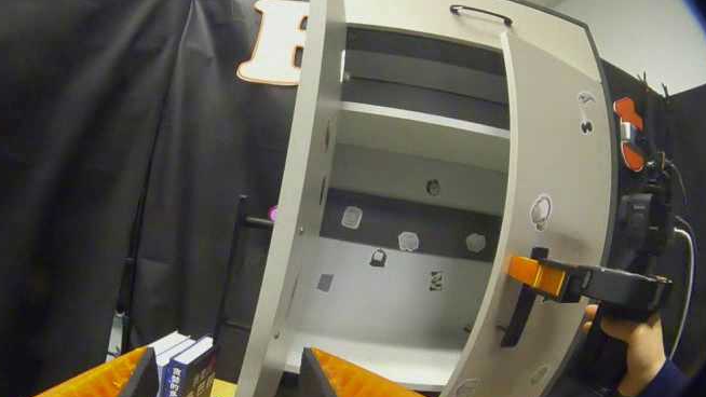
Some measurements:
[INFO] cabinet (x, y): 406,165
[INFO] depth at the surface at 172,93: 27 in
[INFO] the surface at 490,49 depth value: 20 in
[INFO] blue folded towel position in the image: not in this picture
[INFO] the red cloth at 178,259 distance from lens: not in frame
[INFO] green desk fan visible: N
